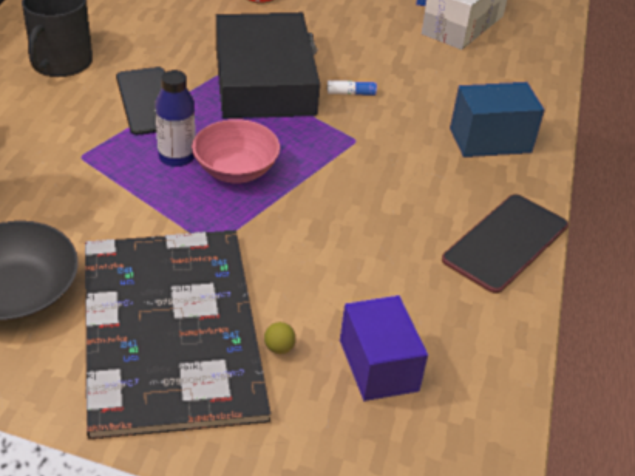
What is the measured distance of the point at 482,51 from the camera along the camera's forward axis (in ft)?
4.399

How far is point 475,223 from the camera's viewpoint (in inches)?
42.17

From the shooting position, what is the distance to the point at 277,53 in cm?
120.9

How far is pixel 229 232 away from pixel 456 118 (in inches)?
13.70

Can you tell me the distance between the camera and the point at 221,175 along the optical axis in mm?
1053

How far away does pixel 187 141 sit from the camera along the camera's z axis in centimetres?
108.5

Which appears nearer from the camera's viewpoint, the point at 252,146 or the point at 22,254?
the point at 22,254

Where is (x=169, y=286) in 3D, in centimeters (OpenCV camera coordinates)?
(-15.6, 5.2, 94.4)

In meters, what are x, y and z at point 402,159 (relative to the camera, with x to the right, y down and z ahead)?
(0.105, -0.098, 1.146)

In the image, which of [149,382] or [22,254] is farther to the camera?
[22,254]

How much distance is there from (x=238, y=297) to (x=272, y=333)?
0.071 m

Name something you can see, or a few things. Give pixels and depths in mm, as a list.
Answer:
- battery (351,88): 1228 mm
- phone (504,243): 1038 mm
- bowl (8,271): 953 mm
- bottle (175,119): 1055 mm

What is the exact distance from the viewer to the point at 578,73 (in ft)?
4.311

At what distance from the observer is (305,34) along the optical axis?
1247 mm

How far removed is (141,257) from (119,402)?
0.190m

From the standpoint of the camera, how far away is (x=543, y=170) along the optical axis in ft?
3.773

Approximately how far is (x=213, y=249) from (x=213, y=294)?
6.6 cm
